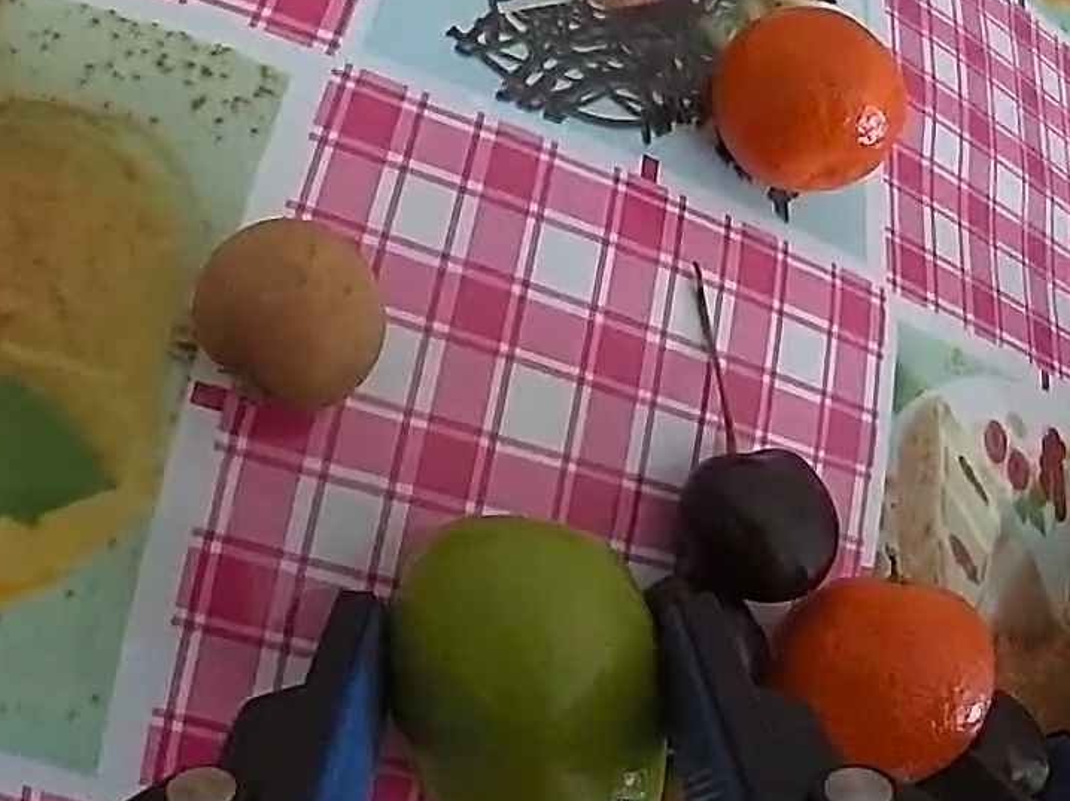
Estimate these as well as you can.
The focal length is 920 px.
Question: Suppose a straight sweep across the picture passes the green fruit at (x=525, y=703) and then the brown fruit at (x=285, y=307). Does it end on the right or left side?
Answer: Left.

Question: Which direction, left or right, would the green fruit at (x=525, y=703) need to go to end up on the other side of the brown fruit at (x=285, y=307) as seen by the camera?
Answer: Left.

